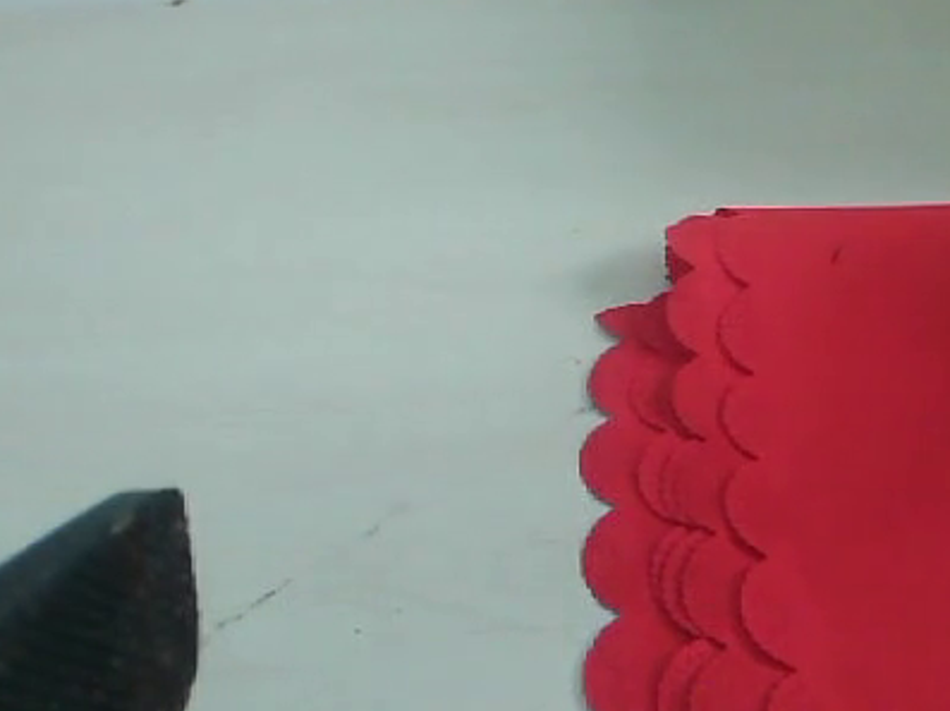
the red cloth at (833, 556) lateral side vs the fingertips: Right.
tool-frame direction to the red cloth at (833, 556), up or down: Down.
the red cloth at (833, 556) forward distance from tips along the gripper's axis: 15.2 cm.
